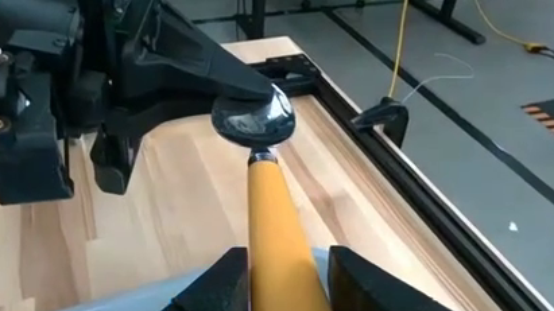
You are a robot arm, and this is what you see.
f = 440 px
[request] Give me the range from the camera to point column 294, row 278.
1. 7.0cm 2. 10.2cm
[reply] 2
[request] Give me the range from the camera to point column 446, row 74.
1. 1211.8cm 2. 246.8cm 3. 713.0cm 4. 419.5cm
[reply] 2
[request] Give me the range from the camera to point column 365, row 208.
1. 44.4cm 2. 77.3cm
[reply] 1
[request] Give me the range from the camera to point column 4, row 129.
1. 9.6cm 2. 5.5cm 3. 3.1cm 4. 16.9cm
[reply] 4
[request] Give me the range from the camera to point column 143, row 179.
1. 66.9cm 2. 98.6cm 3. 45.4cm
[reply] 3
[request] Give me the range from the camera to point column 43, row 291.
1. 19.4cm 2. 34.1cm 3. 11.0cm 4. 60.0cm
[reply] 2
